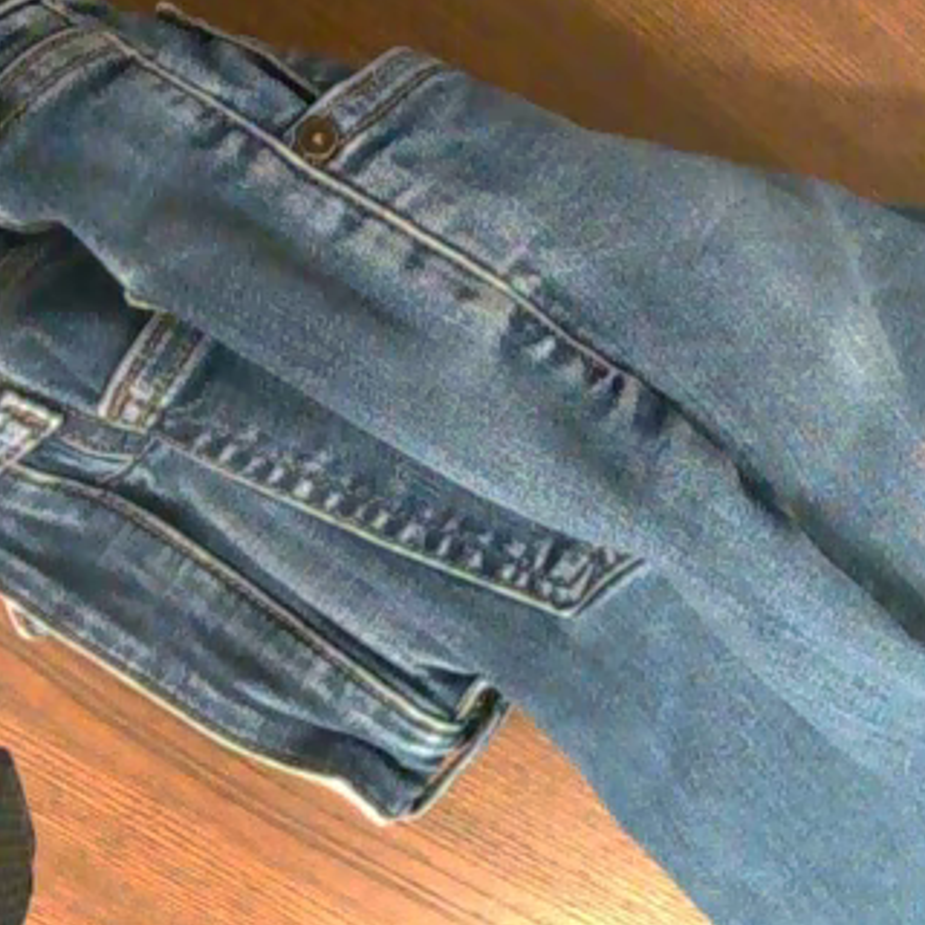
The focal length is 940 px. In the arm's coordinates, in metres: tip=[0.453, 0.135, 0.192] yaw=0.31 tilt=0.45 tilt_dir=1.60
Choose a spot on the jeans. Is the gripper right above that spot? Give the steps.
Jeans: pixel (420, 406)
Spot straight below the gripper: (413, 590)
Offset right in the picture: about 0.000 m
Offset up in the picture: about 0.043 m
Picture right, in the arm's axes = (cos(yaw), sin(yaw)) = (cos(0.31), sin(0.31)) = (0.952, 0.305)
Picture up, in the arm's axes = (-sin(yaw), cos(yaw)) = (-0.305, 0.952)
Move = offset right * picture right + offset up * picture up = 0.000 * (0.952, 0.305) + 0.043 * (-0.305, 0.952) = (-0.013, 0.041) m
Target = tip + move = (0.453, 0.135) + (-0.013, 0.041) = (0.440, 0.176) m
Length of the move = sqrt((-0.013)^2 + 0.041^2) = 0.043 m
Lined up (within 0.02 m)? 0.043 >= 0.02, so no
